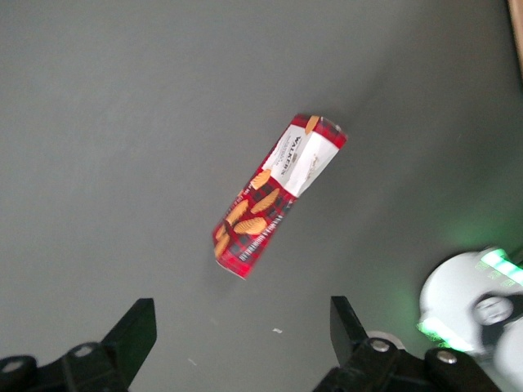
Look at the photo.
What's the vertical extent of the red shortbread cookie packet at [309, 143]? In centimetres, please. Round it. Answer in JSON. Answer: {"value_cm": 11}
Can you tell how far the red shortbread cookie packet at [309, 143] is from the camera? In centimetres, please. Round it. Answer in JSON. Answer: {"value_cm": 35}
